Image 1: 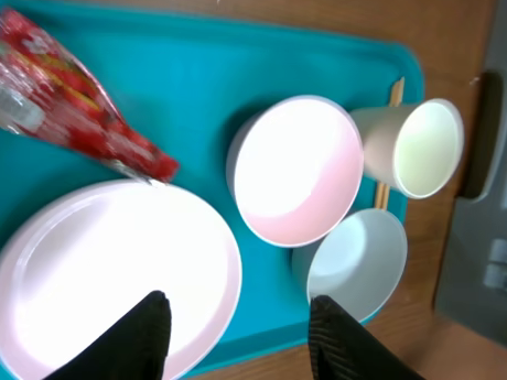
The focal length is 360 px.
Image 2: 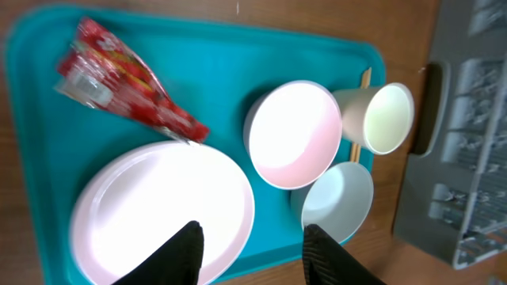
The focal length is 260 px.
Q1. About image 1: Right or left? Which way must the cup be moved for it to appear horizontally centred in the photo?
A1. left

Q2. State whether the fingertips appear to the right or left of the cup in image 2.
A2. left

